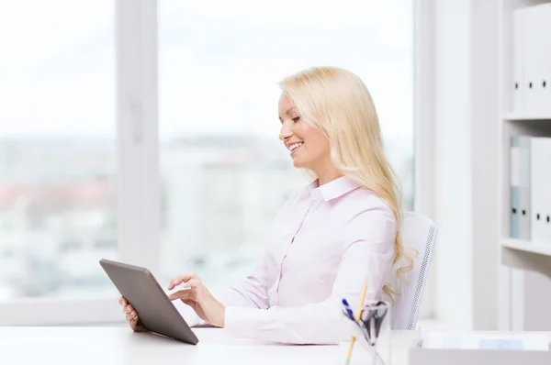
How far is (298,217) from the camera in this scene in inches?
89.4

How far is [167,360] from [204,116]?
6.66 ft

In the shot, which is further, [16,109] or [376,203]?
[16,109]

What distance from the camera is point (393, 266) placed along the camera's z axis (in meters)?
2.11

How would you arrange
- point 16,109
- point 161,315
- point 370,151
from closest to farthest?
1. point 161,315
2. point 370,151
3. point 16,109

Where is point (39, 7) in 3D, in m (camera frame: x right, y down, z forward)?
(-0.96, -0.71, 3.44)

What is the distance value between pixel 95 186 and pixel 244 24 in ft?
3.07

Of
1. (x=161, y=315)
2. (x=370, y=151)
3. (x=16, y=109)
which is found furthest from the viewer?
(x=16, y=109)

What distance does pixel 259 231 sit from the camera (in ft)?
12.1

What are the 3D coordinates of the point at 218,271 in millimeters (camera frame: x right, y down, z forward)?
(-248, 386, 3660)

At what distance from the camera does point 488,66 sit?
11.4 feet

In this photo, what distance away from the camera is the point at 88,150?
3490 mm

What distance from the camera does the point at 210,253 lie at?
3.65 metres

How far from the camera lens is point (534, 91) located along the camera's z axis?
2.78 metres

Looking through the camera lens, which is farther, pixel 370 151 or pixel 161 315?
pixel 370 151

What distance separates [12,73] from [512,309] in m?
2.15

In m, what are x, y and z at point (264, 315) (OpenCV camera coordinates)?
(-0.02, 0.29, 1.84)

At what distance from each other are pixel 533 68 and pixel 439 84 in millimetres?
972

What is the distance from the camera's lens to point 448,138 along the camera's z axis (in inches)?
144

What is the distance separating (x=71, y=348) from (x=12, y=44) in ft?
6.55

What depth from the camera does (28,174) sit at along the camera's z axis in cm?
346

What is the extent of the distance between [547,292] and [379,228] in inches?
46.5
